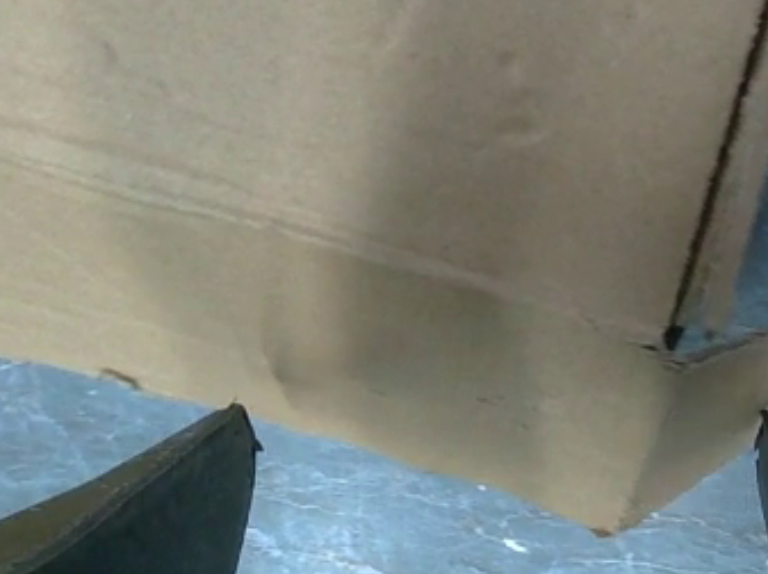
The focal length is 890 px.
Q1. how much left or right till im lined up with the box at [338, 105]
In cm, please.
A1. left 2.0 centimetres

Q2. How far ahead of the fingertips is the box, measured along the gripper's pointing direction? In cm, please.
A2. 1.3 centimetres

